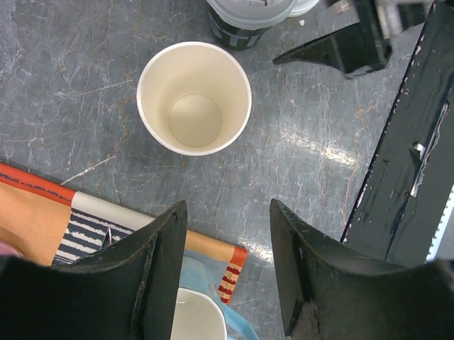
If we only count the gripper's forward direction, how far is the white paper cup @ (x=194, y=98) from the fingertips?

0.185 m

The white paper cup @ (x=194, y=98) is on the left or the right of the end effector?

left

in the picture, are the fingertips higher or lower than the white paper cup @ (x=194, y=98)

lower

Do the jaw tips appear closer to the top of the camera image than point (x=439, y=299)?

yes

